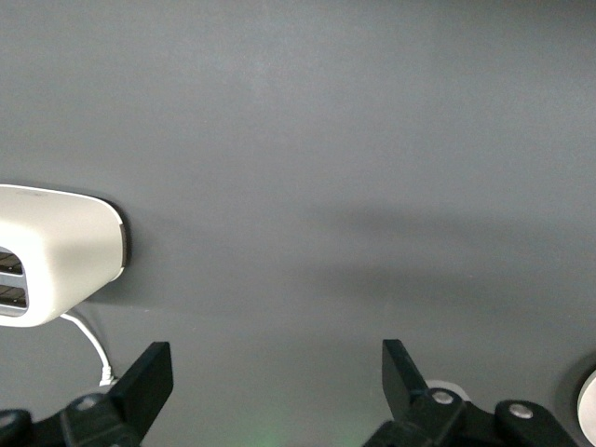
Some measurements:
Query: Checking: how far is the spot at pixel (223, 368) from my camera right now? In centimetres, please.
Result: 60.1 cm
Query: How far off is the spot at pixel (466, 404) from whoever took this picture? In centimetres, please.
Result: 10.3 cm
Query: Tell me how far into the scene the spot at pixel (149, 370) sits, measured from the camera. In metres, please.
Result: 0.130 m
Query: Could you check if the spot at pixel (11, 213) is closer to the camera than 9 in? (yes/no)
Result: no
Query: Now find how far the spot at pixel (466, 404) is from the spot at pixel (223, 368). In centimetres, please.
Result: 56.0 cm
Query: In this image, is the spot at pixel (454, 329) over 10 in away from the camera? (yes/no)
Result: yes
